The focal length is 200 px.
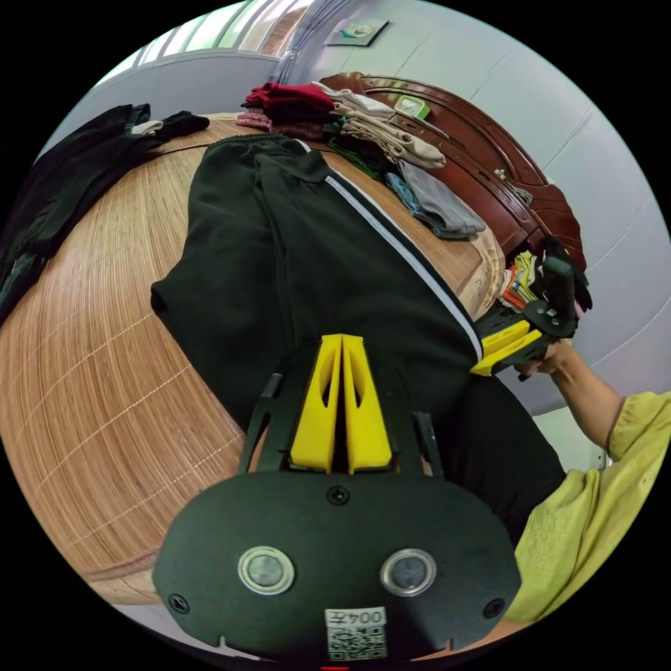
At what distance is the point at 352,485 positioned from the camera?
1.90 inches

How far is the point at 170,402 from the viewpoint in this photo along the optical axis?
0.135 metres

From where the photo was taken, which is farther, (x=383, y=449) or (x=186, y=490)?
(x=186, y=490)

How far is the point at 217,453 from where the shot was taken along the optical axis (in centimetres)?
13.5

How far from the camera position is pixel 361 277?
224 mm

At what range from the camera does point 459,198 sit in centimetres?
77.5

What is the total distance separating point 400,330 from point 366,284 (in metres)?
0.067

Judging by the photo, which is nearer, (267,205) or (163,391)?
(163,391)

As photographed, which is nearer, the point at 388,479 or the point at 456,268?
the point at 388,479

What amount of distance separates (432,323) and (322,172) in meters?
0.341

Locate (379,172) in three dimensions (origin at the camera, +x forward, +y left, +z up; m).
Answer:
(0.619, -0.168, 0.695)

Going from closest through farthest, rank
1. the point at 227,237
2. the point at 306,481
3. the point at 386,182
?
the point at 306,481
the point at 227,237
the point at 386,182

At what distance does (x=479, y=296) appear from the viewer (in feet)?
1.733

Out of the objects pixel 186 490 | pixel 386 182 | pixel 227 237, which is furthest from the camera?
pixel 386 182

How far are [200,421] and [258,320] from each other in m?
0.106

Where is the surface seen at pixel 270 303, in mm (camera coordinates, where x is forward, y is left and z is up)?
(183, 65, 38)

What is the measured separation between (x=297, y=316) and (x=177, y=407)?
14.2 cm

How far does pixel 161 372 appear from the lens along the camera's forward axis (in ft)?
0.464

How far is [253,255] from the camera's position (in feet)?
0.629

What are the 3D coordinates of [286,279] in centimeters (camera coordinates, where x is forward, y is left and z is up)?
(19.2, 5.3, 6.5)

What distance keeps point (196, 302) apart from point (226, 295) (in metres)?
0.030

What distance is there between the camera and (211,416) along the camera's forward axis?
0.478ft

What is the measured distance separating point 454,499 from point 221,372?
0.161 meters
